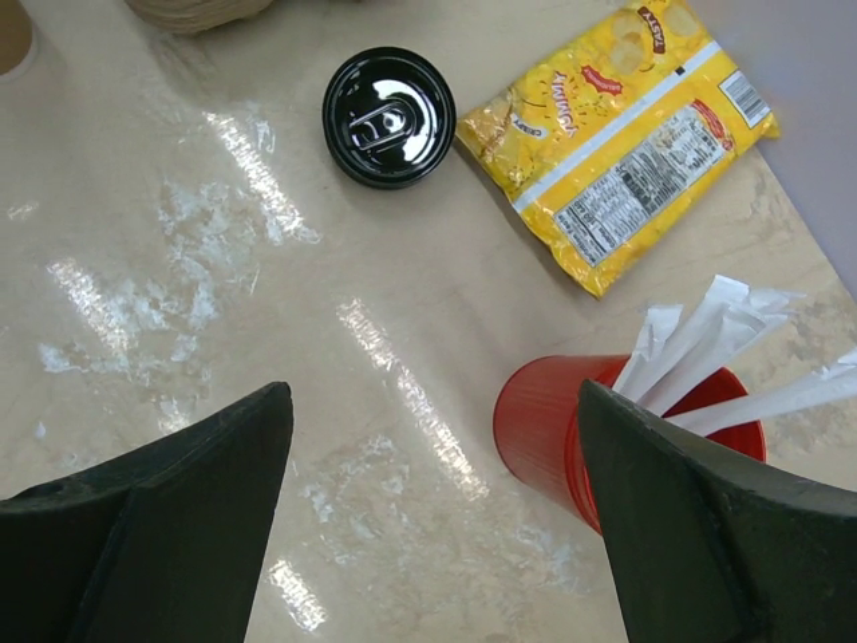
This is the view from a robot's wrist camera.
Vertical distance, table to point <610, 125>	3 cm.
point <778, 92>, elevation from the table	4 cm.
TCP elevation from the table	25 cm.
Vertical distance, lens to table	39 cm.
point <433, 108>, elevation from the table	5 cm.
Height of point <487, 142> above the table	2 cm.
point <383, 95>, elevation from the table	5 cm.
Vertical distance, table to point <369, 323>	0 cm.
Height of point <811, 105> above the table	6 cm.
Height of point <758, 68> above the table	4 cm.
